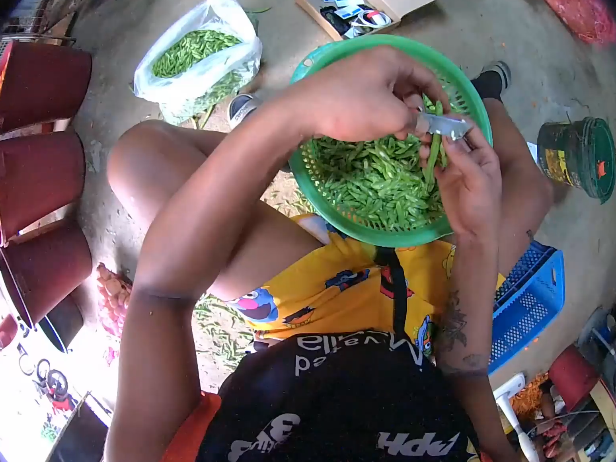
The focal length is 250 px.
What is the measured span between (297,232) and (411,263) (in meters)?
0.209

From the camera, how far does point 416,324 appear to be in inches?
13.39

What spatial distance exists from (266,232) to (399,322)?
0.241 metres

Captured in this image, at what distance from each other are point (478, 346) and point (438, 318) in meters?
0.084

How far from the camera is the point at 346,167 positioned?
0.361m

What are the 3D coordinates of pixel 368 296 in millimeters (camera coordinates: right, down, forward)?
(89, 96, 346)

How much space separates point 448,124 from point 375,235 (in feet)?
0.620

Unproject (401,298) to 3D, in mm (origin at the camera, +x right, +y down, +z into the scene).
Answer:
(144, 104, 348)

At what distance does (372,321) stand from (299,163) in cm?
23.9

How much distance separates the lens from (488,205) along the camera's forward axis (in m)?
0.193

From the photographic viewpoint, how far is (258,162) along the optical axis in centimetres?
17.8

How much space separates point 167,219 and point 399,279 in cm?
33.5

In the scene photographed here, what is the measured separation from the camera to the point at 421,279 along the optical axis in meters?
0.378

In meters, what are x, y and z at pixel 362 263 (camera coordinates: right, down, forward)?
(0.098, 0.057, 0.428)

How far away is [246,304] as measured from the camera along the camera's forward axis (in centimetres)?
33.6

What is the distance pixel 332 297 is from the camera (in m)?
0.352

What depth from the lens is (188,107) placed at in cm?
59.4

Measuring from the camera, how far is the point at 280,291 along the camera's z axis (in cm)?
33.2
